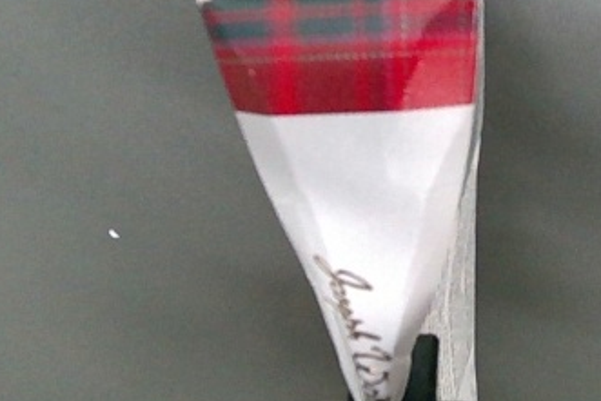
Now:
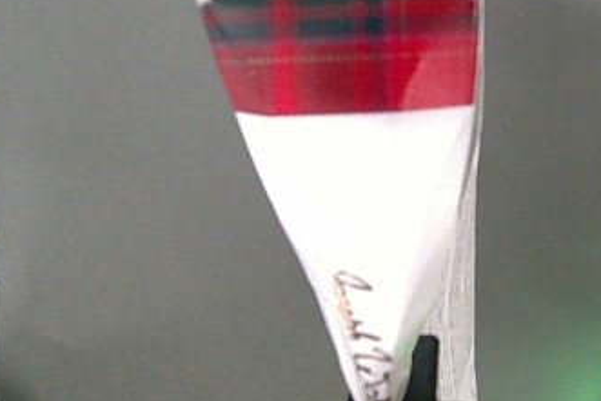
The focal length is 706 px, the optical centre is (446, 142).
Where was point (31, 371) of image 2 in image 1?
out of view
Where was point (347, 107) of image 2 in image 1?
moved
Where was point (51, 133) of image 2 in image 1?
out of view
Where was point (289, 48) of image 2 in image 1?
moved
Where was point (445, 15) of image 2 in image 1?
moved
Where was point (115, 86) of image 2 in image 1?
out of view
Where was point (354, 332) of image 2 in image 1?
moved
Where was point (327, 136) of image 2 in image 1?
moved
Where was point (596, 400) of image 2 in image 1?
out of view
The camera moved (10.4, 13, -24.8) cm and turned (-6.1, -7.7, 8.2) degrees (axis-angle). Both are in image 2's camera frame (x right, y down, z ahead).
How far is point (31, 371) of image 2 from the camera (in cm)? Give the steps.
In image 1: out of view, so can't triangulate
Depth ≈ 73.8 cm
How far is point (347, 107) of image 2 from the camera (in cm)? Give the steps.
In image 1: it moved, so can't triangulate
Depth ≈ 11.8 cm
